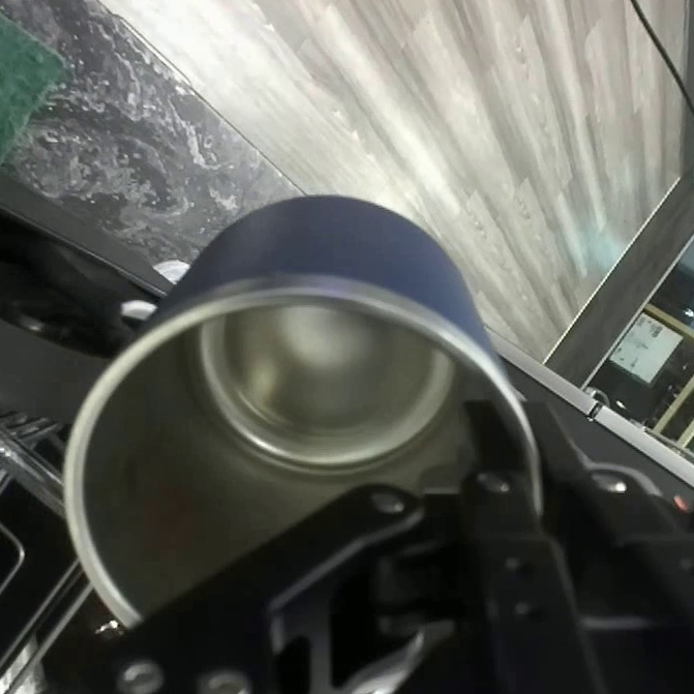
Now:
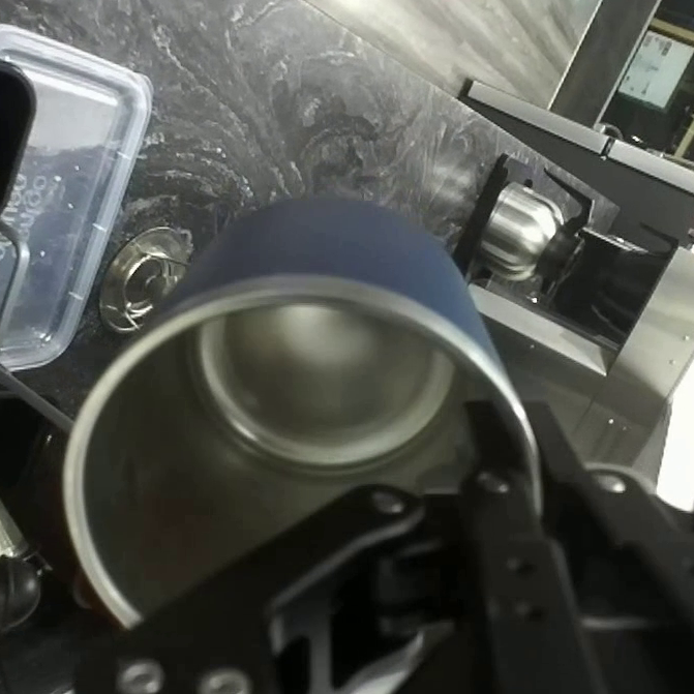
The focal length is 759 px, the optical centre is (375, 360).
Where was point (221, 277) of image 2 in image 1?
on the gripper
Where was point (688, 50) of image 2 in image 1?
[676, 337]
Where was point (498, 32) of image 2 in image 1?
[511, 289]
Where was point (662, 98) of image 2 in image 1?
[648, 374]
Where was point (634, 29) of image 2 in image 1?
[630, 309]
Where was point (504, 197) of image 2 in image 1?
hidden
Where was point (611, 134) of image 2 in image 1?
[599, 399]
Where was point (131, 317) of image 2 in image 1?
hidden
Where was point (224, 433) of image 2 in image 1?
moved
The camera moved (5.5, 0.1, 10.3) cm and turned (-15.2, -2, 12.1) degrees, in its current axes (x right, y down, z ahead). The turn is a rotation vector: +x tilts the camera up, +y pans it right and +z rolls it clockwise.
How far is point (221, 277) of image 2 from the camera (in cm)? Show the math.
In image 1: it moves with the camera, so can't triangulate
Depth by eye ≈ 14.1 cm
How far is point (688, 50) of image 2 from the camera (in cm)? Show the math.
In image 1: (676, 337)
Lens distortion: small
Without the rotation = (676, 337) rotated by (15.2, 2, -12.1) degrees = (691, 57)
Parallax in y = 57 − 50 = 7 px, too small to triangulate
Depth by eye ≈ 444.4 cm
